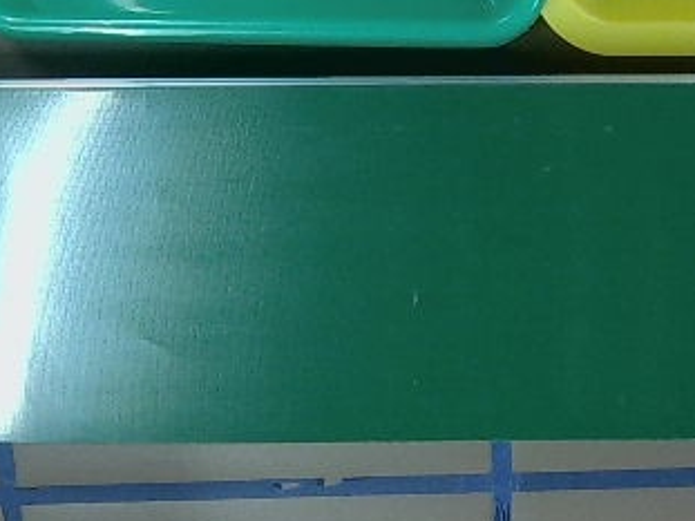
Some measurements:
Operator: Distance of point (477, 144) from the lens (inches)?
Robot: 15.9 in
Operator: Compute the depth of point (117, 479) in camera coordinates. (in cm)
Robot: 53.7 cm
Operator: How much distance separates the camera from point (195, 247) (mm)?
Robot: 428 mm
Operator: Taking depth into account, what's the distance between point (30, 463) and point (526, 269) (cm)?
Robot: 27.5 cm
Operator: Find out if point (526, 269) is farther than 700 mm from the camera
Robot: no
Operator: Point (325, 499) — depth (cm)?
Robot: 53.0 cm
